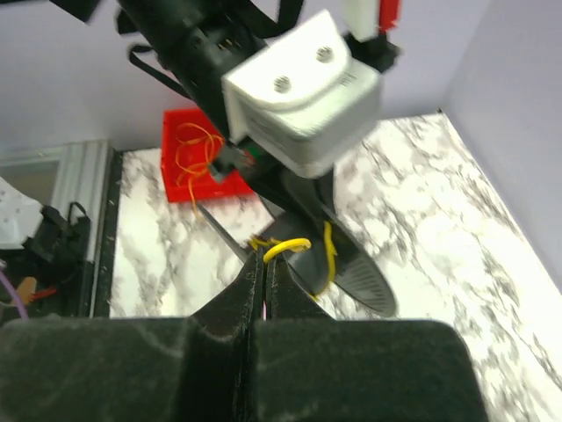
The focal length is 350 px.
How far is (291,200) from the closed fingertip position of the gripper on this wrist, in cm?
9.8

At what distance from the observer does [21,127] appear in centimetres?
66.2

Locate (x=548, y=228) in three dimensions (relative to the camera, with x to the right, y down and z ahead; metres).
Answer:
(0.442, 0.025, 0.567)

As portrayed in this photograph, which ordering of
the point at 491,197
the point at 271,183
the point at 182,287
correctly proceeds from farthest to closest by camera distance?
1. the point at 491,197
2. the point at 182,287
3. the point at 271,183

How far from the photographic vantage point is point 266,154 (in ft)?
0.553

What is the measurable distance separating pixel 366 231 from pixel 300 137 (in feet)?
1.698

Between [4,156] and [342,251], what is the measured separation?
757mm

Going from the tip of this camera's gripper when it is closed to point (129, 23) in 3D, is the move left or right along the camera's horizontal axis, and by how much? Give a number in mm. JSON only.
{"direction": "left", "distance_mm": 88}

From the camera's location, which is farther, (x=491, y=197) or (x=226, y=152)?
(x=491, y=197)

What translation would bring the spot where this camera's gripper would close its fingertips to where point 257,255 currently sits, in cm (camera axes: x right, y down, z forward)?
(-0.4, -0.3, -1.4)

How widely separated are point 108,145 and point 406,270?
0.635 metres

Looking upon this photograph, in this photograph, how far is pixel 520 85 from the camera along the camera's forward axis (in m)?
0.579

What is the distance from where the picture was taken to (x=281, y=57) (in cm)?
12.4

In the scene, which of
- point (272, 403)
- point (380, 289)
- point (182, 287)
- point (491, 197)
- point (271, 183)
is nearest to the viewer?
point (272, 403)

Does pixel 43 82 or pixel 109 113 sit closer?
pixel 43 82

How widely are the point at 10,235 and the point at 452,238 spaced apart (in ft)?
2.151

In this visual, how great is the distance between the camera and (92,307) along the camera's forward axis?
540mm

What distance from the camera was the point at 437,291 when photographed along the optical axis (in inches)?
21.69

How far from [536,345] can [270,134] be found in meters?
0.584

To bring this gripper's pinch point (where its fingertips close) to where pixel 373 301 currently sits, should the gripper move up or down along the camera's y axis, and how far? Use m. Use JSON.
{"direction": "down", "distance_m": 0.060}

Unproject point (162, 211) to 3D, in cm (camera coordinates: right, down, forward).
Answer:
(-22.2, -0.3, 63.1)

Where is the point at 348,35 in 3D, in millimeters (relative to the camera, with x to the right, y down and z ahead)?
(24, -65, 125)

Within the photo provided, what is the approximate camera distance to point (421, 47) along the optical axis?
665 mm

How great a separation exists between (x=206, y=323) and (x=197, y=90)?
6.27 inches

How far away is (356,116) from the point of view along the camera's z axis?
0.123 metres

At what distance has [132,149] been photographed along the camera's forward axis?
2.440ft
